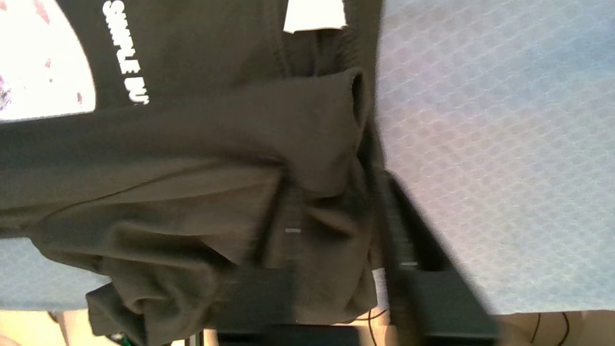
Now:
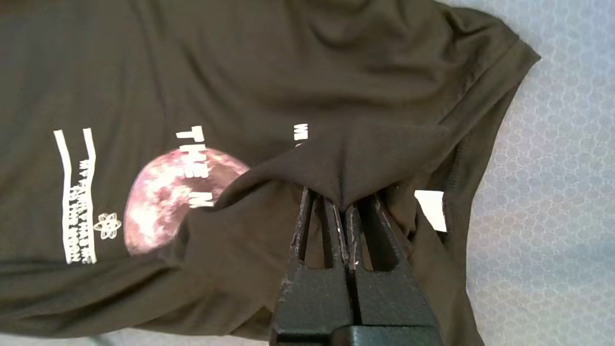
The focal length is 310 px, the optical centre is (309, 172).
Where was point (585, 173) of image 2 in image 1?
out of view
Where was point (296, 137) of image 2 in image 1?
out of view
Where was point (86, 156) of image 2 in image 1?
out of view
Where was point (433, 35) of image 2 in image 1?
out of view
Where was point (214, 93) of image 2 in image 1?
out of view
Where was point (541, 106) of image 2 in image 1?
out of view
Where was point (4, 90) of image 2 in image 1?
out of view
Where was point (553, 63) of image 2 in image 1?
out of view
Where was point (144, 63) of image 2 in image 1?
out of view
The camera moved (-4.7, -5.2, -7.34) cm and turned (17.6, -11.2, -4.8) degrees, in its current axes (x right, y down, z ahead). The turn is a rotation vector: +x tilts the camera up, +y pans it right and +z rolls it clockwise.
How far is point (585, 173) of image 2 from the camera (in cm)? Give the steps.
In image 1: out of view, so can't triangulate
Depth by eye ≈ 19.1 cm
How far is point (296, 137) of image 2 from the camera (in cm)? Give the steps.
In image 1: out of view, so can't triangulate
Depth by eye ≈ 19.8 cm
